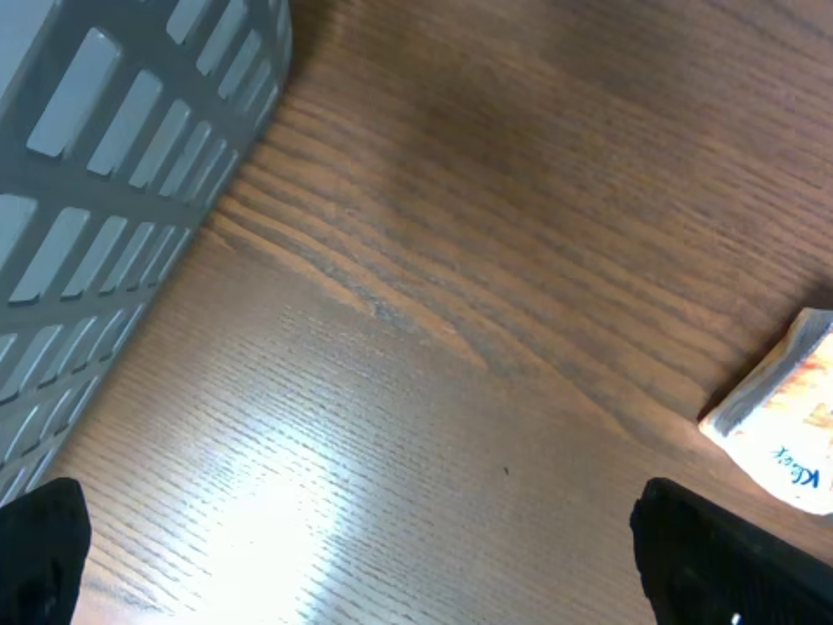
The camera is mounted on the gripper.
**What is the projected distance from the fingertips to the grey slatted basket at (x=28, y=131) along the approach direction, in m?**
Something like 0.050 metres.

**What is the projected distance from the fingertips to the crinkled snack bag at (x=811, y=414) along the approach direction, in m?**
Something like 0.119 metres.

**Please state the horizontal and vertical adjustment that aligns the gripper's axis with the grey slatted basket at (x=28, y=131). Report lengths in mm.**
It's 67 millimetres left and 55 millimetres up.

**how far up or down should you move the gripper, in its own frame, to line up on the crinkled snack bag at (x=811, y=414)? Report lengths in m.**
Move 0.067 metres down.

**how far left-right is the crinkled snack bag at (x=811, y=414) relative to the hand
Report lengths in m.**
Should be 0.189 metres right.

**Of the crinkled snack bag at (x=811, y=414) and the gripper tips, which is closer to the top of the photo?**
The crinkled snack bag at (x=811, y=414) is closer to the top edge than the gripper tips.

